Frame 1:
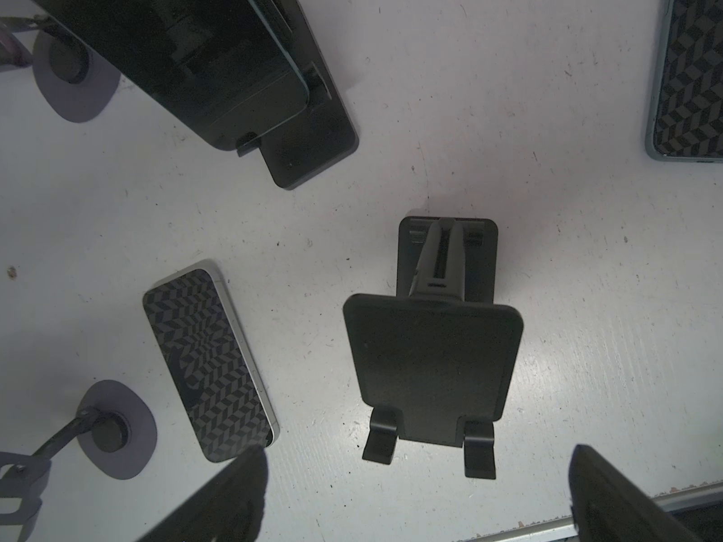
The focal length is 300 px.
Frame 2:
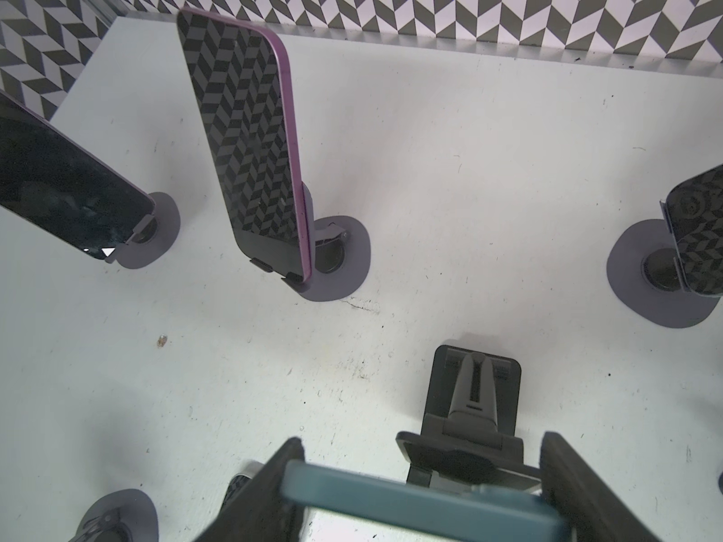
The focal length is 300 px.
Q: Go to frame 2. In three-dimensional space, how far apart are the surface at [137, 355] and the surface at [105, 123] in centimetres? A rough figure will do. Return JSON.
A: {"answer_cm": 31}
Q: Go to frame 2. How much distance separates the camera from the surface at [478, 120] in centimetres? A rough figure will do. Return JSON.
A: {"answer_cm": 30}
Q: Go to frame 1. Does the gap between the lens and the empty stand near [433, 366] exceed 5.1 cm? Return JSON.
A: {"answer": true}
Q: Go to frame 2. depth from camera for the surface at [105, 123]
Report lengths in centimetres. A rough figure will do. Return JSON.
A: {"answer_cm": 47}
